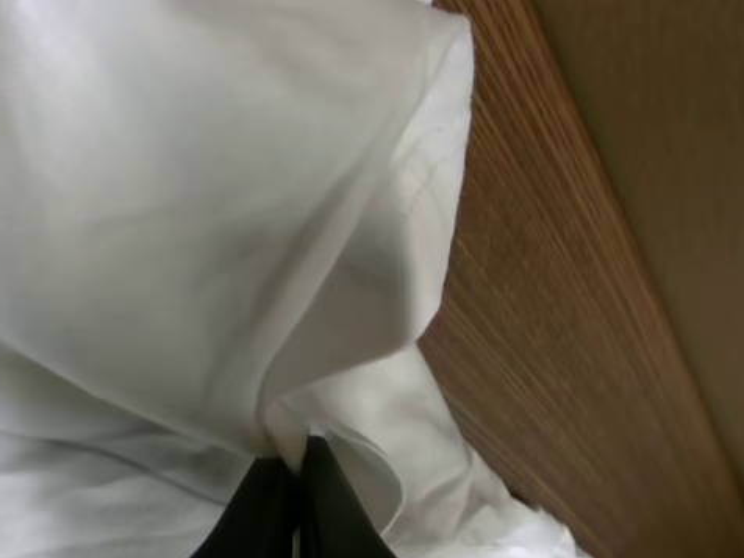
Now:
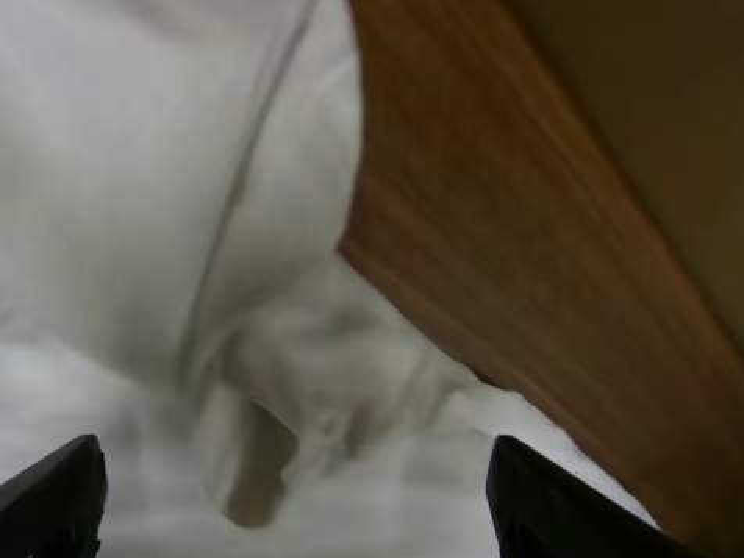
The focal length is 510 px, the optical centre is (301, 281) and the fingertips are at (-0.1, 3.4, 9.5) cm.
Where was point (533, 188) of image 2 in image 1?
[569, 278]
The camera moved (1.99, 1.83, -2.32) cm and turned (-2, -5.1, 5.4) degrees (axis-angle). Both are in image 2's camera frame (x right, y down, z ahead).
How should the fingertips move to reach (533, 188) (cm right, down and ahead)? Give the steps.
In image 1: (569, 278)
Lens distortion: small
Corrected for the turn = (569, 278) rotated by (2, 5.1, -5.4) degrees = (628, 231)
Disparity in x = 628 - 533 = 95 px
Pixels from centre = 628 - 301 = 327 px
Depth = (focal length * move right - pixels from centre * move ahead) / disparity = (510 * 1.99 - 327 * (-2.32)) / 95 = (1014.9 - (-758.64)) / 95 = 1773.54 / 95 = 18.7 cm
Right of the camera = (x - centre x) * depth / focal length = (533 - 301) * 18.7 / 510 = 8.5 cm
Down from the camera = (y - centre y) * depth / focal length = (188 - 281) * 18.7 / 510 = -3.4 cm
Offset = (right, down, depth) - fingertips = (8.5, -3.4, 18.7) - (-0.1, 3.4, 9.5) = (8.6, -6.8, 9.2) cm
Between the fingers? no
